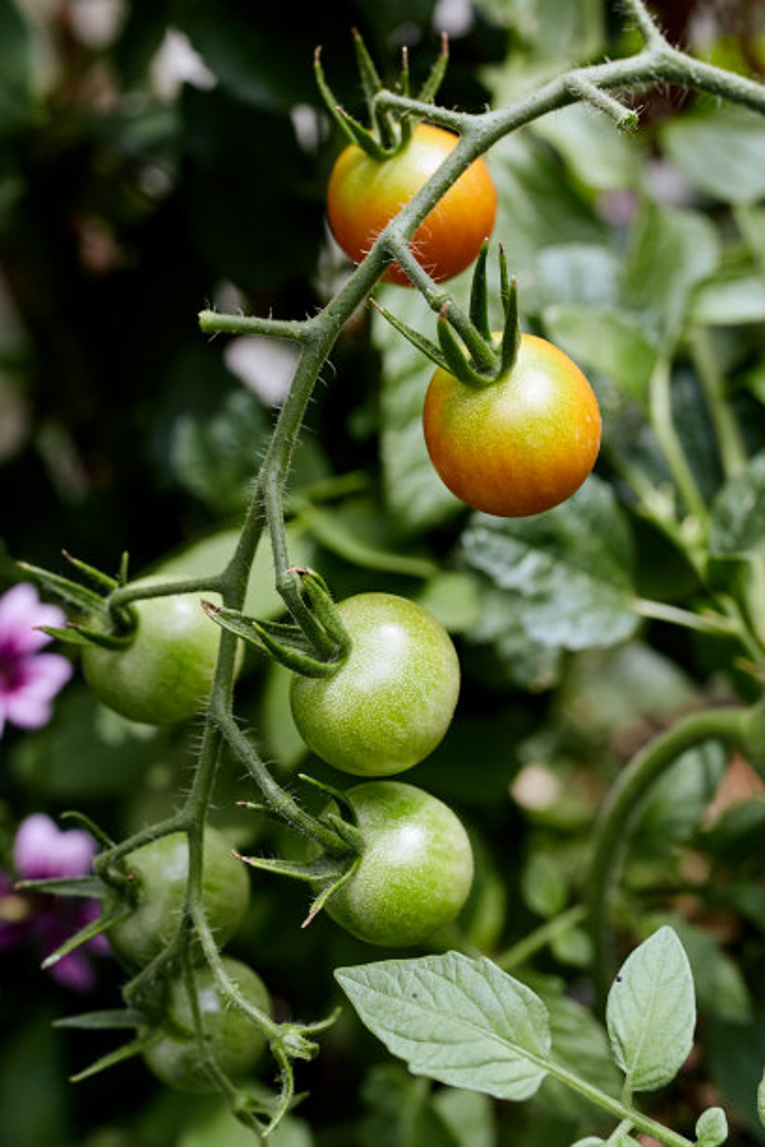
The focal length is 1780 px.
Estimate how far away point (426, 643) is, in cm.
28.6
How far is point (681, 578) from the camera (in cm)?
41.8
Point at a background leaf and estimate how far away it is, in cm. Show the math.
Pixel: (653, 1012)
Edges: (644, 1089), (660, 928)
Apparent span = sqrt((660 - 644)^2 + (1089 - 928)^2) = 162 px
Actual span: about 2.5 cm
Depth = focal length * actual span / apparent span = 1780 * 2.5 / 162 = 27.5 cm
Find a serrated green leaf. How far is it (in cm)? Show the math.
Pixel: (454, 1020)
Edges: (336, 971), (544, 1057)
Apparent span = sqrt((544 - 336)^2 + (1057 - 971)^2) = 225 px
Actual span: about 3.5 cm
Depth = focal length * actual span / apparent span = 1780 * 3.5 / 225 = 27.7 cm
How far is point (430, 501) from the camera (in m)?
0.400
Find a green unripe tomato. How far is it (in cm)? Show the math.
Pixel: (381, 690)
Edges: (340, 769), (420, 606)
Apparent span = sqrt((420 - 340)^2 + (769 - 606)^2) = 182 px
Actual span: about 2.9 cm
Depth = focal length * actual span / apparent span = 1780 * 2.9 / 182 = 28.4 cm
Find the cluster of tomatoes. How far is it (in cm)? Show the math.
Pixel: (383, 656)
Edges: (203, 1084), (488, 177)
Apparent span = sqrt((488 - 203)^2 + (1084 - 177)^2) = 951 px
Actual span: about 15.3 cm
Depth = focal length * actual span / apparent span = 1780 * 15.3 / 951 = 28.6 cm
